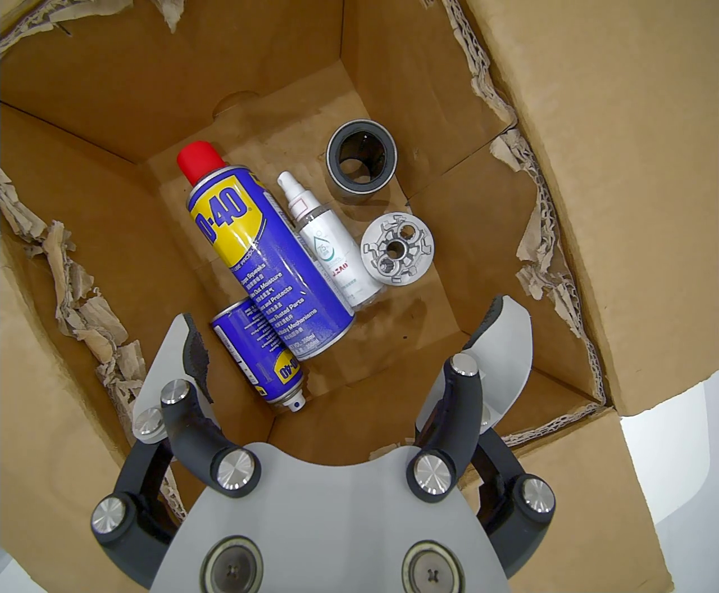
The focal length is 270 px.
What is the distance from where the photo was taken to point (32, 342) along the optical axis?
0.12 meters

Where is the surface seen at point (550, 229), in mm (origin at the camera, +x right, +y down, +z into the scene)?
(97, -28, 117)

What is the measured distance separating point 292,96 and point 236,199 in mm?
126

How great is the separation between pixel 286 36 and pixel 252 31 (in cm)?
2.8

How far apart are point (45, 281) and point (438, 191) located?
238 millimetres

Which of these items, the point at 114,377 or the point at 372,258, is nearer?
the point at 114,377

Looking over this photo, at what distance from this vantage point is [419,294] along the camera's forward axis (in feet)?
0.90

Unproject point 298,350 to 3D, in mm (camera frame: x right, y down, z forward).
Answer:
(-34, 48, 218)

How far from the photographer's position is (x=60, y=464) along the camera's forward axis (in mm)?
124

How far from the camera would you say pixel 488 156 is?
13.1cm

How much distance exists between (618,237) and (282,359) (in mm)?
234

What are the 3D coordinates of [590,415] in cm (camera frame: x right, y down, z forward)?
(13.1, 6.5, 13.0)

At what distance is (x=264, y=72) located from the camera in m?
0.21

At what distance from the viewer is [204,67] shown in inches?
7.21

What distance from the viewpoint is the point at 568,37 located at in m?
0.10

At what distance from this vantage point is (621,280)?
0.364 ft

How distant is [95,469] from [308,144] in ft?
0.89

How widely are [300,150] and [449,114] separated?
0.15m

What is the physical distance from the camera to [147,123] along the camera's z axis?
21.2cm

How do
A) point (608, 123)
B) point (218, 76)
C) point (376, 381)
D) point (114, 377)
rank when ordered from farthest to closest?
point (376, 381)
point (218, 76)
point (114, 377)
point (608, 123)

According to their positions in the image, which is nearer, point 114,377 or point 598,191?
point 598,191

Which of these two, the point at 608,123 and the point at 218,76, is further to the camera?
the point at 218,76

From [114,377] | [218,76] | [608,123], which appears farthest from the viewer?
[218,76]
